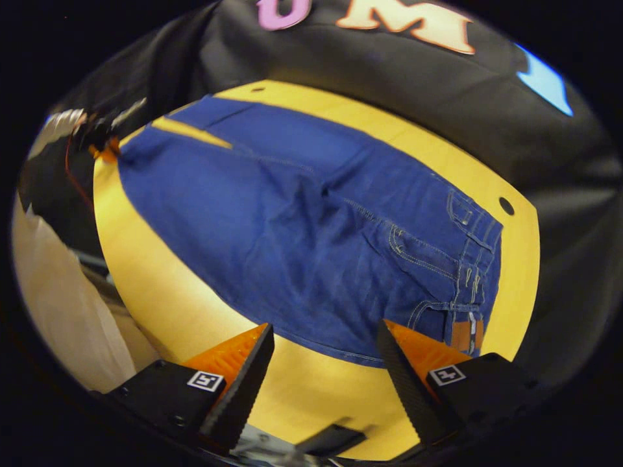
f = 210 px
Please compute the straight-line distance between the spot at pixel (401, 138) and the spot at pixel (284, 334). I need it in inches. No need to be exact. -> 20in
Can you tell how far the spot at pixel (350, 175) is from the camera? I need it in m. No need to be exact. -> 0.30m
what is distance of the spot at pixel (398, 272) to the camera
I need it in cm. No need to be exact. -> 21cm
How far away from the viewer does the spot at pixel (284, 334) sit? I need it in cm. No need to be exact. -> 18cm
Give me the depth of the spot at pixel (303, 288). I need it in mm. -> 206mm
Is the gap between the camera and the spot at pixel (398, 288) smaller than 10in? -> yes
